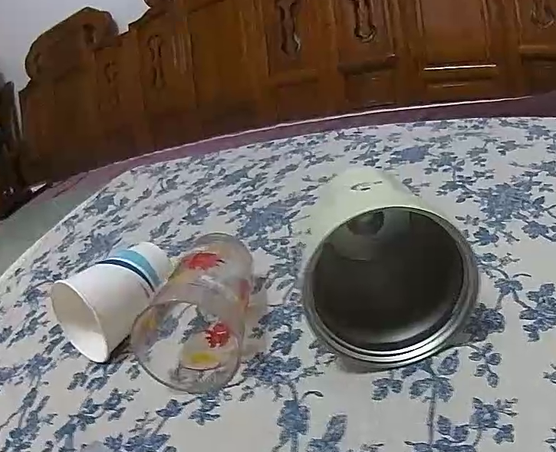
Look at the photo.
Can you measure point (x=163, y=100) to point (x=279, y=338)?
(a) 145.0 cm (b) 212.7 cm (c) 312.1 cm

a

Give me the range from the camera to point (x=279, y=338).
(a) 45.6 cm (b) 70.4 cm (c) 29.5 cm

c

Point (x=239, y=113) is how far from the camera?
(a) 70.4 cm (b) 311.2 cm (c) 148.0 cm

c

